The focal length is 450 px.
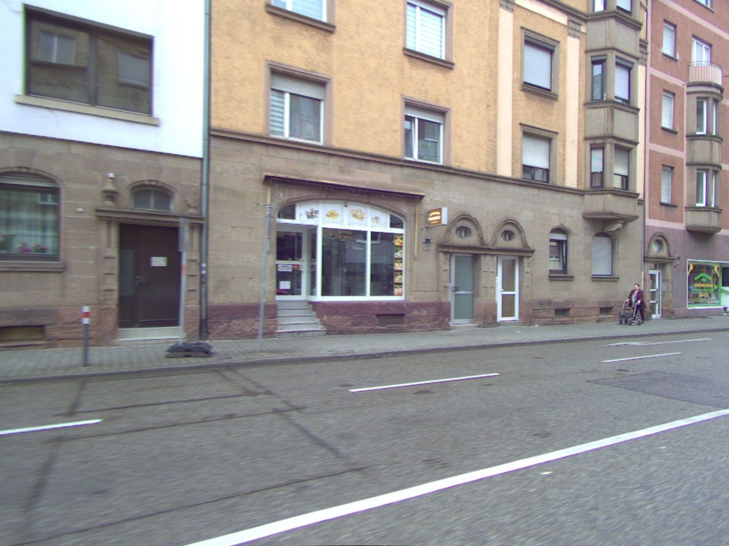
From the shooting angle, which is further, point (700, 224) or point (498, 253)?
point (700, 224)

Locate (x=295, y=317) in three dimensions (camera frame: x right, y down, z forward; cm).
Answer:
(-188, 116, 1207)

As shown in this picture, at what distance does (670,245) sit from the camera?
68.5 ft

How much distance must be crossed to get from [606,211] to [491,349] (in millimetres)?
10024

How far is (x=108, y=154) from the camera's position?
9600mm

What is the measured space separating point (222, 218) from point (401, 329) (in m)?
5.88

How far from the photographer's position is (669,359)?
351 inches

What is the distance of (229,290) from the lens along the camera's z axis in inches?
429

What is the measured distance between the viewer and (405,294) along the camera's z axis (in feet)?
44.6

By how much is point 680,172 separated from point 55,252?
980 inches

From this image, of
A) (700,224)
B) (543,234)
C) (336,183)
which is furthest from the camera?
(700,224)

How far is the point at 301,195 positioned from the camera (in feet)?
39.0

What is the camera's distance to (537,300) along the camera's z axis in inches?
644

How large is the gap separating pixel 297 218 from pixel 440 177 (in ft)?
16.3

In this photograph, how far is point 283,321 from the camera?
11.6 m

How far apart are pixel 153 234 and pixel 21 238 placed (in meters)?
2.53

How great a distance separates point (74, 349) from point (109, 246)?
2142 mm

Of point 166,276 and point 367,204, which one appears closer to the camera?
point 166,276

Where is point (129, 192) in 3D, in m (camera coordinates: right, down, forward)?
(-5.27, -1.74, 9.99)

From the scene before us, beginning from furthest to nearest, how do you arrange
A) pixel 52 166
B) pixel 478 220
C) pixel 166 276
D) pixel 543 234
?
pixel 543 234 > pixel 478 220 > pixel 166 276 > pixel 52 166

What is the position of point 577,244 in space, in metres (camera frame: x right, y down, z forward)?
(8.28, -1.07, 17.57)

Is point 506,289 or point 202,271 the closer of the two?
point 202,271

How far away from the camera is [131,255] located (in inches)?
400
